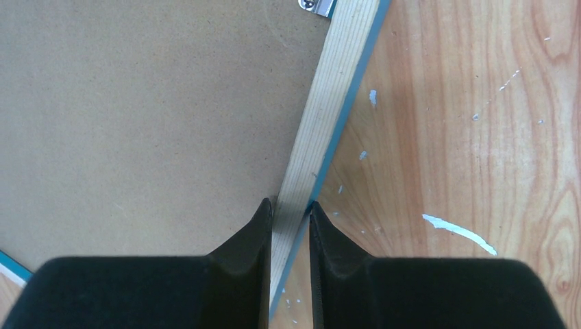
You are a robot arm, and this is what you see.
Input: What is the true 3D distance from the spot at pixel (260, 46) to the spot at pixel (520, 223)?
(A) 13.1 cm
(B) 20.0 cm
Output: A
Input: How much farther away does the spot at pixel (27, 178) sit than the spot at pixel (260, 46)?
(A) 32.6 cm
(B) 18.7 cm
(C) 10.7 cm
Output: C
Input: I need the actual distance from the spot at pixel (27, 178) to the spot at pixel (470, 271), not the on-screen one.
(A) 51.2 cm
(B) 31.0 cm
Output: B
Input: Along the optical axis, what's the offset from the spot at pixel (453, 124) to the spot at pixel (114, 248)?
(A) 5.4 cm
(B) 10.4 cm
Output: B
